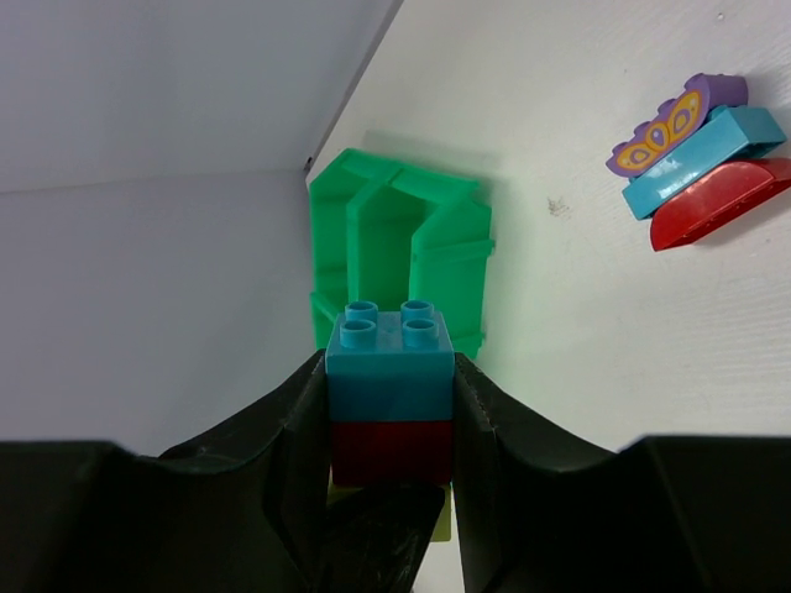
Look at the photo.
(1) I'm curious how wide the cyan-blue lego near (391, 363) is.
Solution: 31 mm
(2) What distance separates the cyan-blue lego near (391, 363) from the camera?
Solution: 117 mm
